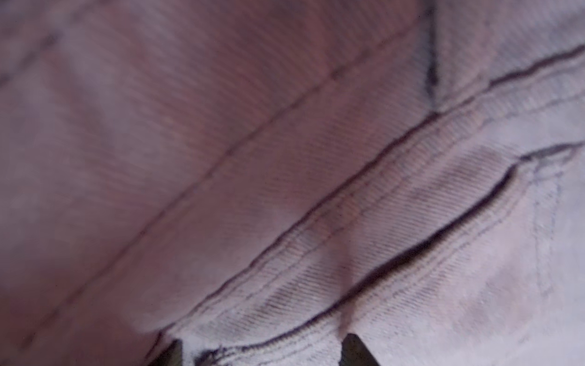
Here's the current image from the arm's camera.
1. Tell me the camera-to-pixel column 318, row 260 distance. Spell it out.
ten centimetres
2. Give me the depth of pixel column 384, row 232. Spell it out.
eleven centimetres
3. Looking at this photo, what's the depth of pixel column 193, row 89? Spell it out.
six centimetres
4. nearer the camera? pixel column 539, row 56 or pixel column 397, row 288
pixel column 539, row 56
